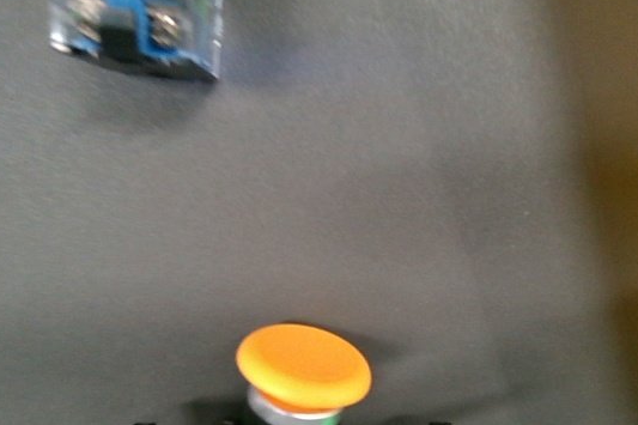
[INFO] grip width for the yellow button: 4 cm.
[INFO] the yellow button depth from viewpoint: 13 cm.
